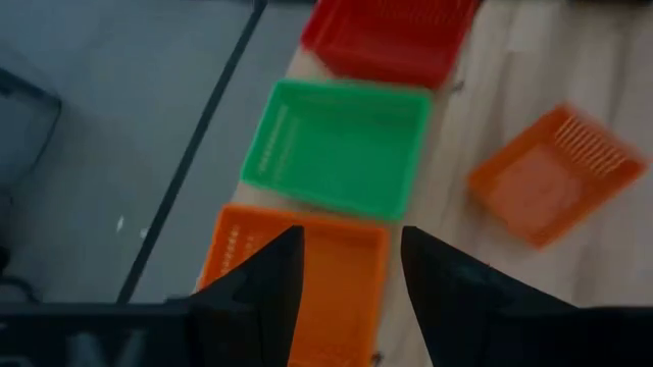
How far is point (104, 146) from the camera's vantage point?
71.44 inches

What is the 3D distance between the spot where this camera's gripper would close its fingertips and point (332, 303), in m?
0.22

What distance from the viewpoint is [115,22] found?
215.4cm

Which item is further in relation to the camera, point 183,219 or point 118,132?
point 118,132

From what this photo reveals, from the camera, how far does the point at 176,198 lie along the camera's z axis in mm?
1598

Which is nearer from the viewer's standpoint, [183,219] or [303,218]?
[303,218]

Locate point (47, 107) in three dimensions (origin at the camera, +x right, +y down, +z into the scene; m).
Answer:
(-1.746, -0.491, 2.027)

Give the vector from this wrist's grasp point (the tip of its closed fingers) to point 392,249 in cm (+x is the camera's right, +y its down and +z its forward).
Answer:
(7.6, 6.6, 34.1)

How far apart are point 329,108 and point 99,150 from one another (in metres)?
1.95

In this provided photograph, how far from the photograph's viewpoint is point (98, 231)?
5.389ft

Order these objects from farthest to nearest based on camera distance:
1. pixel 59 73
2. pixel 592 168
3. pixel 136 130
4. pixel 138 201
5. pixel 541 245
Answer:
pixel 59 73 > pixel 136 130 > pixel 138 201 > pixel 592 168 > pixel 541 245

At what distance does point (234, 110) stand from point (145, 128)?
53.1cm

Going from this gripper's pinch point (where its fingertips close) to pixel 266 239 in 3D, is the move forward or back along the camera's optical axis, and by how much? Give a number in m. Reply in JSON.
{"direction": "forward", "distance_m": 0.226}

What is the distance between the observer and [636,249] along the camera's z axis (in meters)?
0.38

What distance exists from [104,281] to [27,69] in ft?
5.73

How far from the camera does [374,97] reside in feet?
0.98

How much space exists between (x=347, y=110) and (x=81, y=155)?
6.791 ft

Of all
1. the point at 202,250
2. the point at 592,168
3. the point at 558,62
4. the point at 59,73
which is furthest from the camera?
the point at 59,73

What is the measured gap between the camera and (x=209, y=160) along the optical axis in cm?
161.6

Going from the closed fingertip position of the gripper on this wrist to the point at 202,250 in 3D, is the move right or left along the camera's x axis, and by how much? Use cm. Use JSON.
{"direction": "left", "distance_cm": 57.3}

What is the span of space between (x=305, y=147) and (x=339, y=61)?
0.10 m

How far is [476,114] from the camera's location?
480mm

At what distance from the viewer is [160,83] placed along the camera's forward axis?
1868mm

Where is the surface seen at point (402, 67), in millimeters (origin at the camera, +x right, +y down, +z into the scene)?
(73, -118, 327)

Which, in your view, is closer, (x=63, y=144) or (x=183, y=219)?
(x=183, y=219)

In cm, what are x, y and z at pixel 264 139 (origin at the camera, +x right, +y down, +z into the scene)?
(-6.4, -4.7, 32.8)

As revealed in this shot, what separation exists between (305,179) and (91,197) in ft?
6.05
